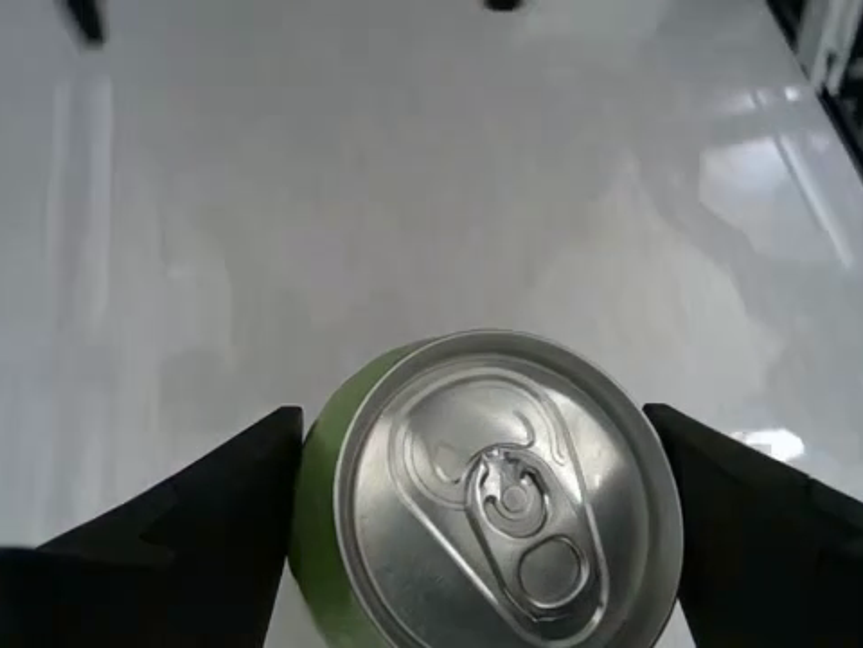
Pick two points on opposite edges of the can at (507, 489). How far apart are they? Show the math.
Real size ≈ 5.5 cm
Edge pixels: (297, 489), (675, 489)
Size in pixels = 675 - 297 = 378 px
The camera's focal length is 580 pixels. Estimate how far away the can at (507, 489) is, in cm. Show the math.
Depth = focal length * real size / size in pixels = 580 * 5.5 / 378 = 8.4 cm
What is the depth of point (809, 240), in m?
0.284
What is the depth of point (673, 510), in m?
0.082
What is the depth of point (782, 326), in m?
0.260
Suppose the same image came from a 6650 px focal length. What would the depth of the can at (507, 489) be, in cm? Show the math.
Depth = focal length * real size / size in pixels = 6650 * 5.5 / 378 = 96.8 cm
